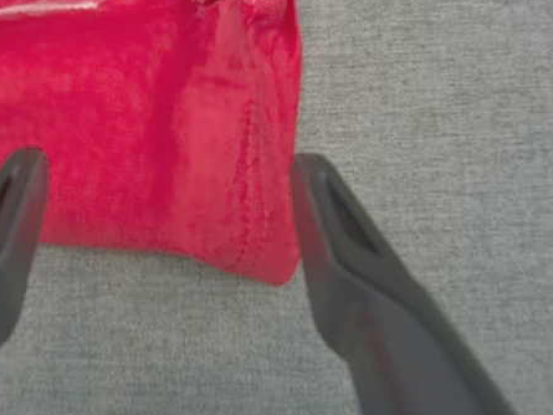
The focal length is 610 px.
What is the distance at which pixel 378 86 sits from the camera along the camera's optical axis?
16.2 cm

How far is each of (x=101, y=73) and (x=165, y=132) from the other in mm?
22

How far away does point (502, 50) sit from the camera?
0.167 metres

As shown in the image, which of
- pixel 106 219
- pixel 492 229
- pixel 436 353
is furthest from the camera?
pixel 492 229

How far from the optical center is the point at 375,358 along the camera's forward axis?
7.9 centimetres

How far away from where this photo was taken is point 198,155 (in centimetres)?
13.7

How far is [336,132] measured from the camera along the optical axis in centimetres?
16.0

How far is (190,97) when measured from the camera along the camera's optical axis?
14.0cm

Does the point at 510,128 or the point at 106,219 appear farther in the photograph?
the point at 510,128

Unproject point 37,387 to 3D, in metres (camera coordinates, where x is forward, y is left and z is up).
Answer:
(0.149, 0.058, -0.045)

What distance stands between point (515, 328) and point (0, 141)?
13.1 cm

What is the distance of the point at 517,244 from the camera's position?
0.537 ft

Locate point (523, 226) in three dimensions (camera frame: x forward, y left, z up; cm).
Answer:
(16.4, -5.8, -0.4)

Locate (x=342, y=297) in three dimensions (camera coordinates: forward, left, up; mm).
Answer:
(85, -8, -11)

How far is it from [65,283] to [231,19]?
0.253ft

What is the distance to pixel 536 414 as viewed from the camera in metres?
0.163

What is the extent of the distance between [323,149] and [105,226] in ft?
0.190

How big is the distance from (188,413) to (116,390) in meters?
0.018

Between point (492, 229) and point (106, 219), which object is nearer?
point (106, 219)

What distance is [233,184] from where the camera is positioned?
13.7cm

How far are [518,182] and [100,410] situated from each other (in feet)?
0.381

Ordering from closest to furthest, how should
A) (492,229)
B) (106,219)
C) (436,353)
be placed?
(436,353)
(106,219)
(492,229)
